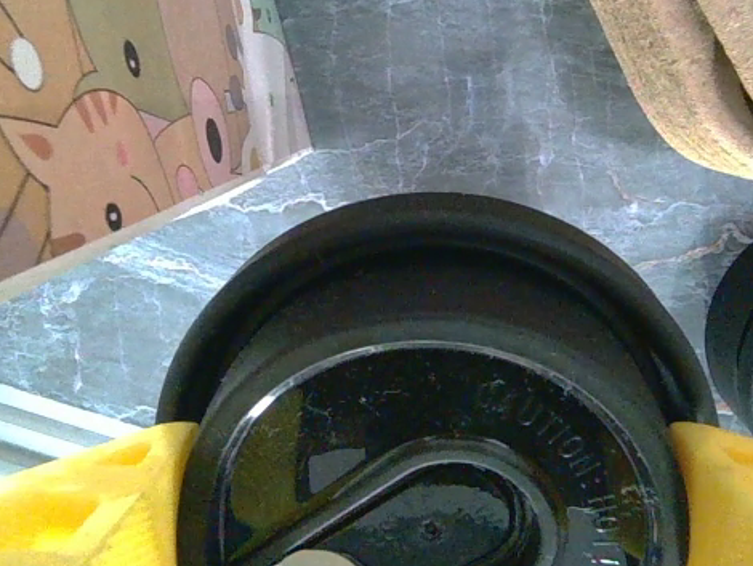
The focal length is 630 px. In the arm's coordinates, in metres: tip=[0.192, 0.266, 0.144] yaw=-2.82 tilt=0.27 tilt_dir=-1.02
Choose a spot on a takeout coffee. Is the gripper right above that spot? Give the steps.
Takeout coffee: at (430, 367)
Where the gripper would land: (438, 455)
Gap right in the image ≈ 0.000 m
Gap up in the image ≈ 0.018 m
Image right, in the arm's axes = (cos(yaw), sin(yaw)) = (cos(-2.82), sin(-2.82)) = (-0.949, -0.316)
Image up, in the arm's axes = (-sin(yaw), cos(yaw)) = (0.316, -0.949)
Move = gap right × image right + gap up × image up = 0.000 × (-0.949, -0.316) + 0.018 × (0.316, -0.949) = (0.006, -0.017) m
New position = tip + move = (0.192, 0.266) + (0.006, -0.017) = (0.198, 0.249) m
Distance to move = √(0.006² + (-0.017)²) = 0.018 m
Lined up (within 0.02 m)? 0.018 < 0.02, so yes
